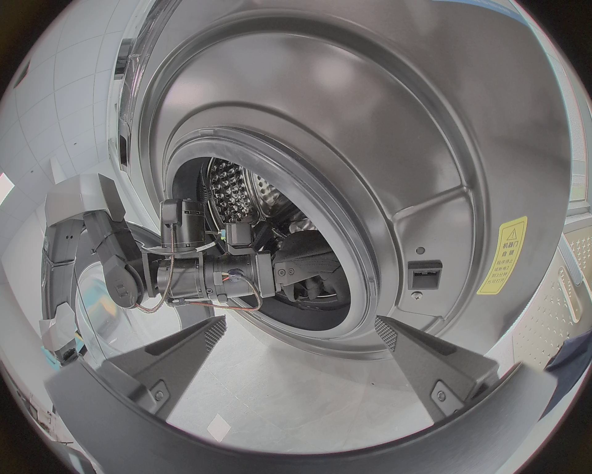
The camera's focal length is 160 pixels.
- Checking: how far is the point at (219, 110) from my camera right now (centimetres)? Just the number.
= 8.4
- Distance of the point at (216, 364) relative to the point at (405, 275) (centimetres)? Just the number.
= 77.4
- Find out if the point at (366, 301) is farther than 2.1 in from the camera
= Yes
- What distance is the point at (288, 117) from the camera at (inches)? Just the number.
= 2.8
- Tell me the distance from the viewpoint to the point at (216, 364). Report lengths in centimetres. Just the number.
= 51.8
